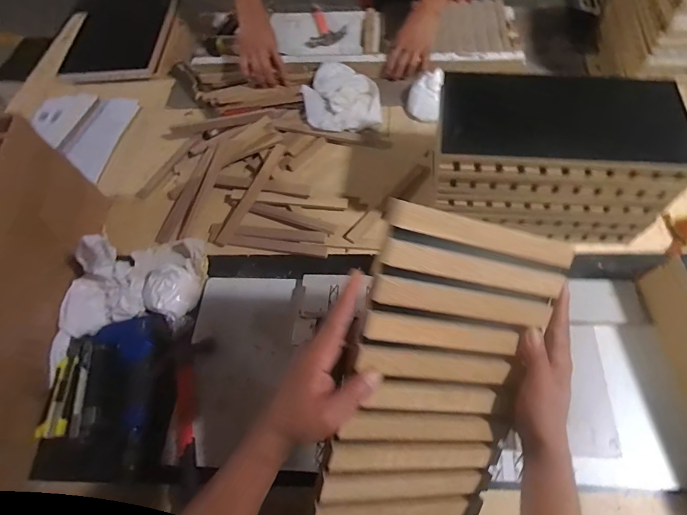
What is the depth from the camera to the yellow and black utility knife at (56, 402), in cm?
60.8
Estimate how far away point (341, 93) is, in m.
0.84
